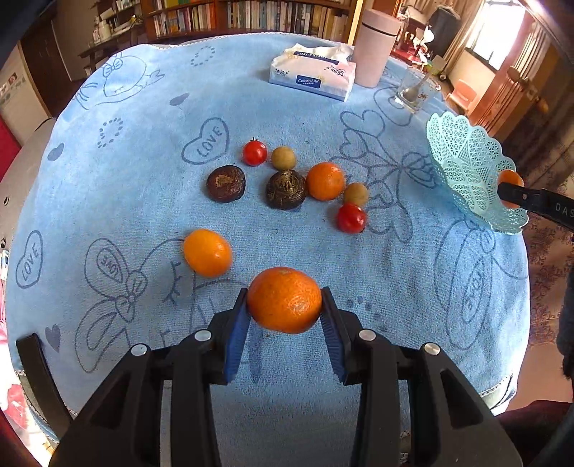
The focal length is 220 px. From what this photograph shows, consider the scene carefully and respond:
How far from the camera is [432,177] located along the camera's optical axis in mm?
251

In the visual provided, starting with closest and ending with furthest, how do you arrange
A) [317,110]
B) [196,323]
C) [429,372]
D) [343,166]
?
[429,372]
[196,323]
[343,166]
[317,110]

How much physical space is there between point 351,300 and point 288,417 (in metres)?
0.119

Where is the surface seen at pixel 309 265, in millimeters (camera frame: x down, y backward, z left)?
(25, -195, -21)

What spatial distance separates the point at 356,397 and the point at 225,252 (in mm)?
169

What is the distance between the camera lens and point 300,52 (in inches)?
10.11

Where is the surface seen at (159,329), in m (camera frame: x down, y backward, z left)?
(0.080, -0.159, 0.110)

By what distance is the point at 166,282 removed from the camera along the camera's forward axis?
0.580 feet

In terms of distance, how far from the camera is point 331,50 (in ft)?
0.836

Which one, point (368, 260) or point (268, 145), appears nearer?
point (368, 260)

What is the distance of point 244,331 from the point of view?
9.5 cm

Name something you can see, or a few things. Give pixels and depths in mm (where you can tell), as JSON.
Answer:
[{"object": "basket", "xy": [470, 168]}, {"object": "mandarin", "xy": [283, 293], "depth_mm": 95}, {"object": "blue towel-covered table", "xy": [143, 200], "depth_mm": 203}]

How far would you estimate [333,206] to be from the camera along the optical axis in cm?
21.9

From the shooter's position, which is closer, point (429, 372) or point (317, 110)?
point (429, 372)

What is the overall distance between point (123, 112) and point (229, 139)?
0.712 ft

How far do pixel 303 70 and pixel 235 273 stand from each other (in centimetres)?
29.1

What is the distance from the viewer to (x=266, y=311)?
0.311 feet

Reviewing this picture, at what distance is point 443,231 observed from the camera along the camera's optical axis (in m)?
0.219
